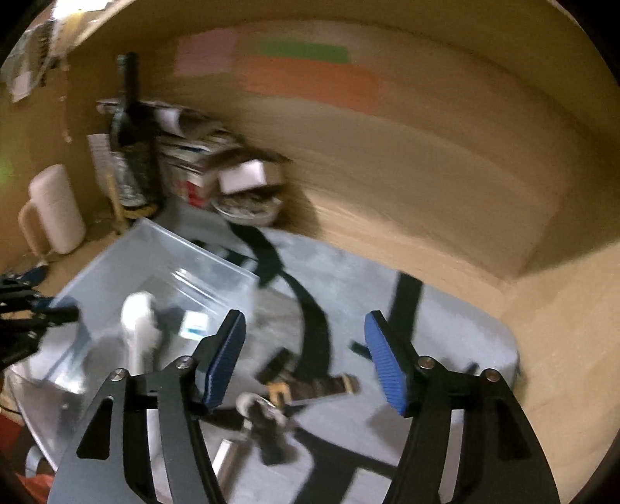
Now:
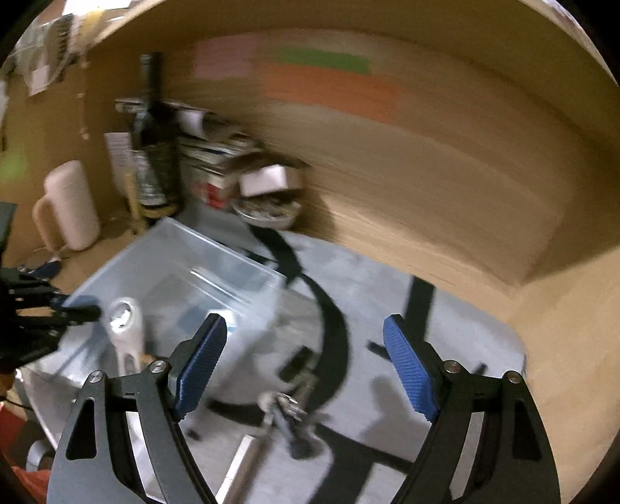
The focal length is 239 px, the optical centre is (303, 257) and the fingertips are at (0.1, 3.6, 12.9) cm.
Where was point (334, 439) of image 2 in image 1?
[314, 444]
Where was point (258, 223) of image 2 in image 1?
[238, 221]
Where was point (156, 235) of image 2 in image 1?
[134, 237]
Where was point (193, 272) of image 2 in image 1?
[172, 273]
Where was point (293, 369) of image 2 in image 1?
[271, 371]
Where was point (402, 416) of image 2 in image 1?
[386, 419]
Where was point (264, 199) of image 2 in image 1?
[244, 195]
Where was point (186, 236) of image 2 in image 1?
[162, 237]
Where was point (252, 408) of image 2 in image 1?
[230, 412]
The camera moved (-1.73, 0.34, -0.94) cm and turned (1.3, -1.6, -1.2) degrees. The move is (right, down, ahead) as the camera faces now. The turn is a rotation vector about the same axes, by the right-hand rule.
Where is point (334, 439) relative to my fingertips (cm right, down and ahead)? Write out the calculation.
In image 1: (314, 444)
Lens distortion: too large to triangulate
Depth by eye ≈ 17.4 cm
Right of the camera ≈ 2.9 cm
Down from the camera ≈ 17.1 cm
From the fingertips = (right, down, depth) - fingertips = (2.9, 17.1, 17.4) - (0.1, 3.6, 12.9) = (2.8, 13.5, 4.5) cm
Between the fingers? no
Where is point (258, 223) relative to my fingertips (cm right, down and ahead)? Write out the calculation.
In image 1: (238, 221)
Lens distortion: too large to triangulate
Depth by eye ≈ 34.7 cm
Right of the camera ≈ -6.8 cm
Down from the camera ≈ -5.0 cm
From the fingertips = (right, down, depth) - fingertips = (-6.8, -5.0, 34.7) - (0.1, 3.6, 12.9) = (-6.9, -8.6, 21.8) cm
Between the fingers? no
